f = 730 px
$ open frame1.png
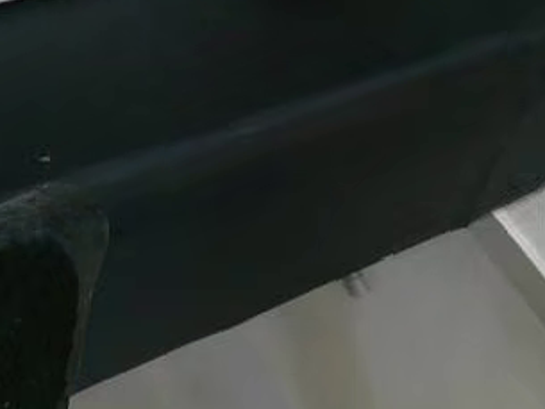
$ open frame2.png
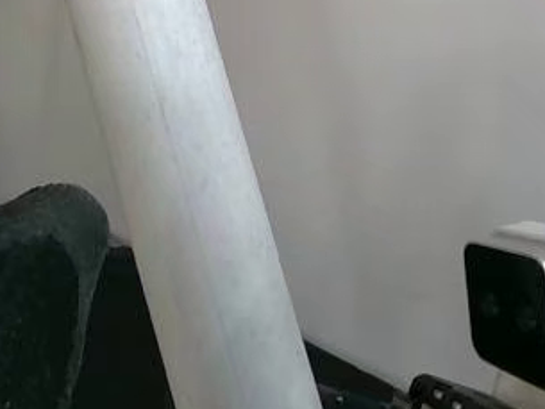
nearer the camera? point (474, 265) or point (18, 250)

point (18, 250)

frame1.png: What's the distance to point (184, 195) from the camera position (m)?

0.227 meters

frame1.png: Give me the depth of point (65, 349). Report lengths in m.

0.084 meters

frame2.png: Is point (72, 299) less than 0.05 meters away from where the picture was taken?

nope

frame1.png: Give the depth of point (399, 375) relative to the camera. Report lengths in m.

0.922 meters

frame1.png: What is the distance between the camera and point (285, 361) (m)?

0.920 meters

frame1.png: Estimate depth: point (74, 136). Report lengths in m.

0.216 meters

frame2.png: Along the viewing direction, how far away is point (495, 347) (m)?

0.238 meters

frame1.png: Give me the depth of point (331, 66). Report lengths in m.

0.246 meters

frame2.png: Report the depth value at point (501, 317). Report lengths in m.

0.233 meters

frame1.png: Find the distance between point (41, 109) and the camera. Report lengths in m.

0.219 meters

